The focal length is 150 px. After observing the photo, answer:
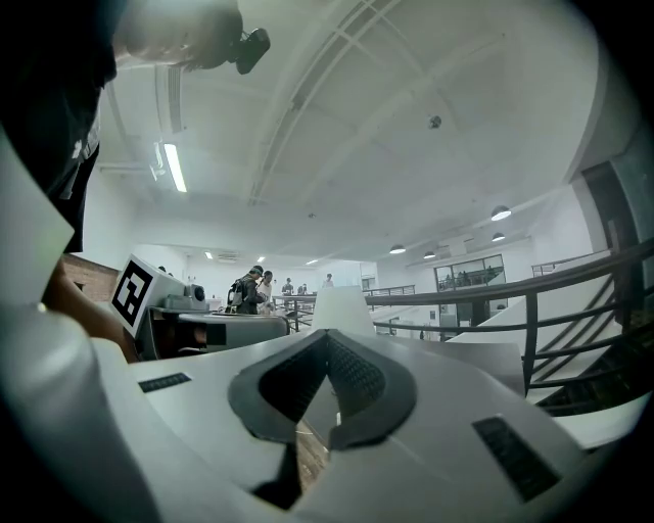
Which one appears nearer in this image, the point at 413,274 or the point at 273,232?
the point at 273,232

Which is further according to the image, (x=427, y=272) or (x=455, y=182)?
(x=427, y=272)

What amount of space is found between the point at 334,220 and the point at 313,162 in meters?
2.099

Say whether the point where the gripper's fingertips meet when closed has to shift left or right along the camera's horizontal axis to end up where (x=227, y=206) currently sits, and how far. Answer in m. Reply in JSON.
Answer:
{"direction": "left", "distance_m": 2.683}

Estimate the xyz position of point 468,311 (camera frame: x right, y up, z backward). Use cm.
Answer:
(615.2, -240.5, -516.5)

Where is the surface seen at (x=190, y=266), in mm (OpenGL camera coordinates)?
(-6584, -474, -5952)

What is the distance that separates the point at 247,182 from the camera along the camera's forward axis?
3007mm

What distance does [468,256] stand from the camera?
14.952ft

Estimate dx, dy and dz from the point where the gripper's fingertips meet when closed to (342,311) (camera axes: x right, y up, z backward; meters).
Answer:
(0.050, -0.108, -0.331)

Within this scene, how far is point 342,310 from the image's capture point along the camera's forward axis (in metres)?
0.439

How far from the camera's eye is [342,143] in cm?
245.3

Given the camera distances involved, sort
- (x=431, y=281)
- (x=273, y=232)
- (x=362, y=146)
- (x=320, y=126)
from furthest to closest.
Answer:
1. (x=431, y=281)
2. (x=273, y=232)
3. (x=362, y=146)
4. (x=320, y=126)

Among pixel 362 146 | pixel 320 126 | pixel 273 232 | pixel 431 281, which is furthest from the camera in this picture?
pixel 431 281

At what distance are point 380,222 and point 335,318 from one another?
16.979ft

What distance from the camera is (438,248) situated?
548.6 cm

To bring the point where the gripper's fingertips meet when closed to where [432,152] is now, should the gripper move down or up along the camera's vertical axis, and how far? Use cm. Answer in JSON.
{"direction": "up", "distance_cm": 219.1}

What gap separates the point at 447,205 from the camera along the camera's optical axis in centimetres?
396.3

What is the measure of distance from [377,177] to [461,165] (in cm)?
204.0

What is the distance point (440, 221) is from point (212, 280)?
31.852 ft

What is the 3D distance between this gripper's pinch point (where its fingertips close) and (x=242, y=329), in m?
0.070

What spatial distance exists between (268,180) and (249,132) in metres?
1.194

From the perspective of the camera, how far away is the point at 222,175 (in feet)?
8.808

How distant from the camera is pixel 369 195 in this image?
3.959 meters

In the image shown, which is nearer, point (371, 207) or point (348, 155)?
point (348, 155)

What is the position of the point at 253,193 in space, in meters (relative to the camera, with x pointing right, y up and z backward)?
(-1.769, 1.499, -3.335)

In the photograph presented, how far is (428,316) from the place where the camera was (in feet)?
19.516

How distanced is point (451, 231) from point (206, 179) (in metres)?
7.676
